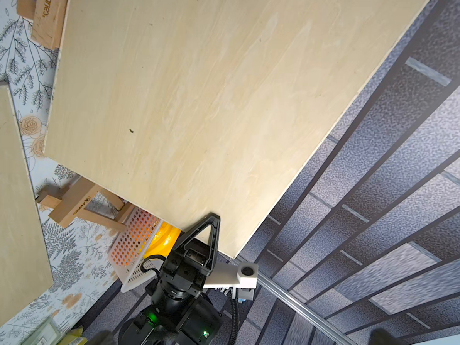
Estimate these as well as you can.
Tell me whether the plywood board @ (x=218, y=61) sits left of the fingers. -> Yep
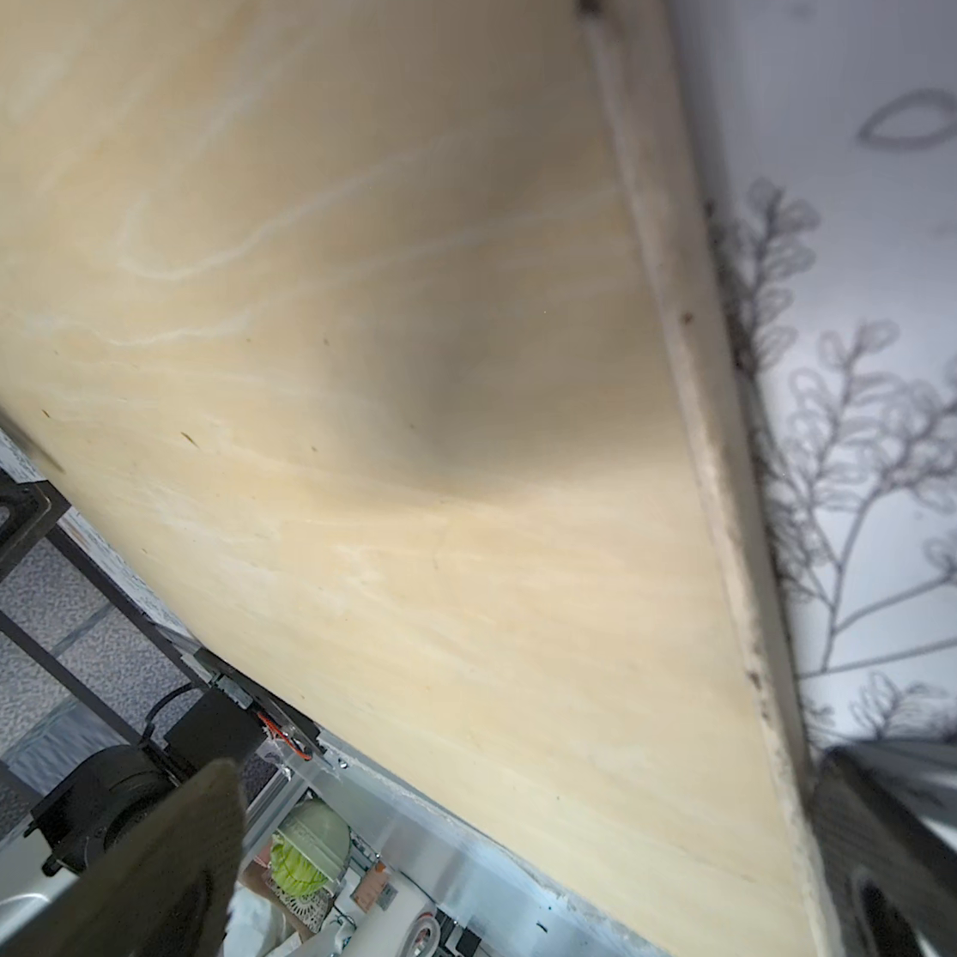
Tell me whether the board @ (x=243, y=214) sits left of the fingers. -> Yep
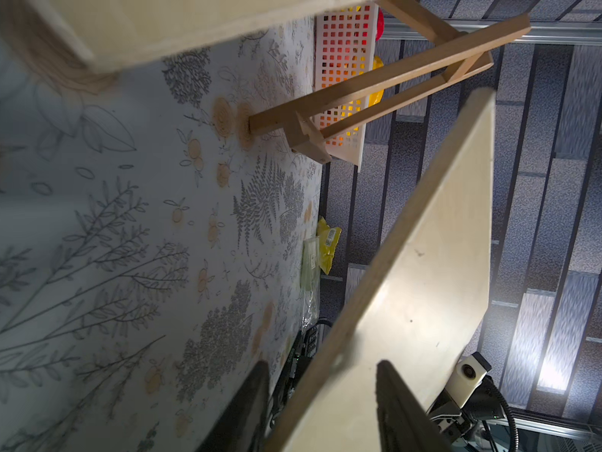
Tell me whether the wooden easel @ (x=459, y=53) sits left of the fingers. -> Nope
